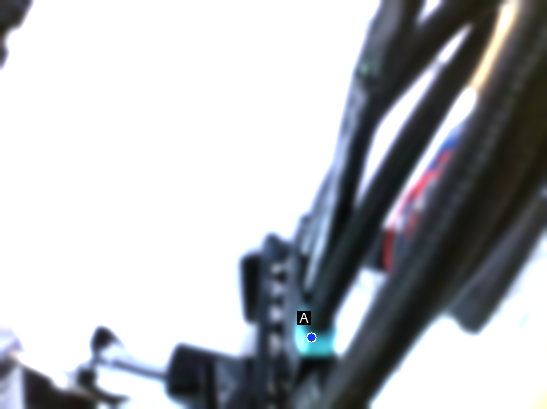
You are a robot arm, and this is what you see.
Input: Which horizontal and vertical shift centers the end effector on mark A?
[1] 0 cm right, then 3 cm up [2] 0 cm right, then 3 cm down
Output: 1
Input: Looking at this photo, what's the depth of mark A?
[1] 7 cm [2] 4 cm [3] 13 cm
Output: 1
